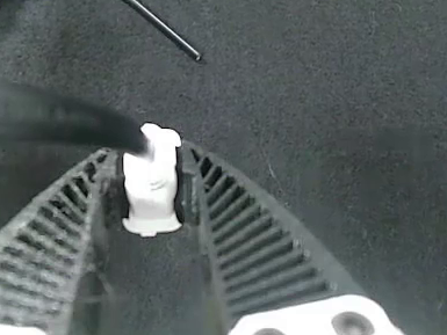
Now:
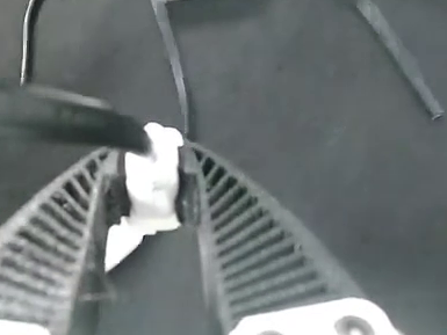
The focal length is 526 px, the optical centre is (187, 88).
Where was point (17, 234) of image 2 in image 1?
on the gripper
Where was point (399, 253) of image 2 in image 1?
hidden
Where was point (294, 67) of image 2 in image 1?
[68, 63]
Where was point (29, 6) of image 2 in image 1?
out of view
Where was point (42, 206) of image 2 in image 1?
on the gripper
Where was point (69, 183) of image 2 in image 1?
on the gripper
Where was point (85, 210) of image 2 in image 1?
on the gripper
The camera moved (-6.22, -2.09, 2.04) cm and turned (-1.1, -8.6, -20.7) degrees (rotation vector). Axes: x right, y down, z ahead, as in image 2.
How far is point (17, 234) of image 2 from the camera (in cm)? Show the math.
Match in image 1: it moves with the camera, so can't triangulate
Depth ≈ 9.7 cm
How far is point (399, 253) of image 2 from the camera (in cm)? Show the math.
Match in image 1: hidden, so can't triangulate
Depth ≈ 21.6 cm
